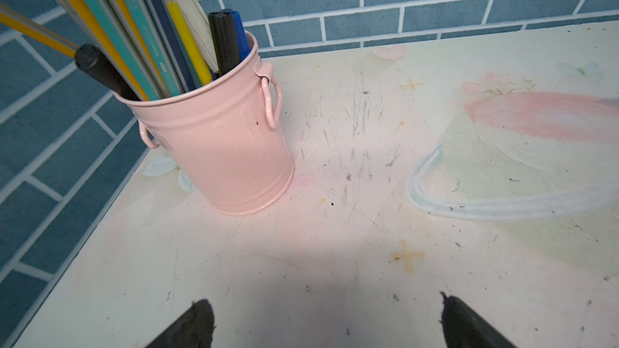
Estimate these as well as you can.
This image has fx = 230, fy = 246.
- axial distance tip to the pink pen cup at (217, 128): 8.4 centimeters.
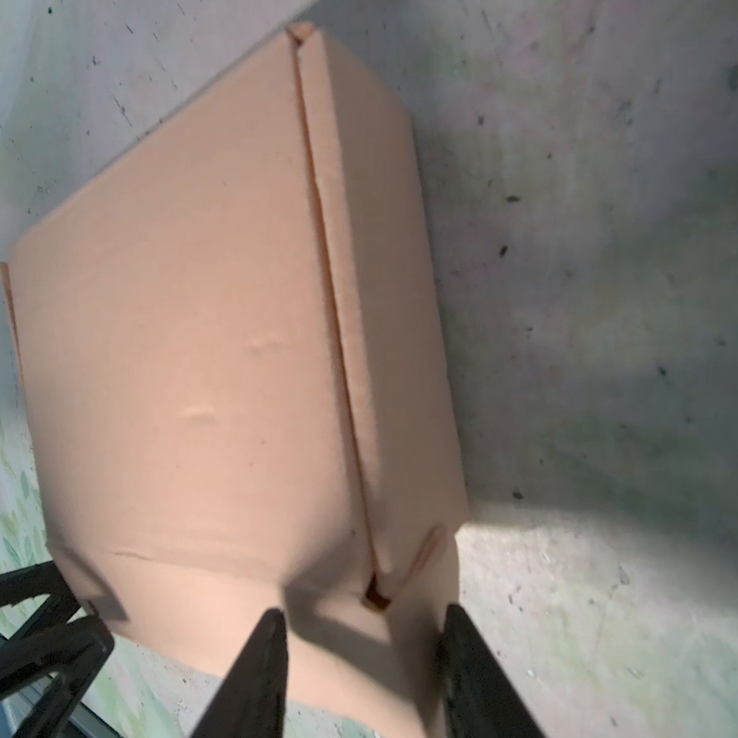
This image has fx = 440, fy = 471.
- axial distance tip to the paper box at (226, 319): 2.9 centimeters.
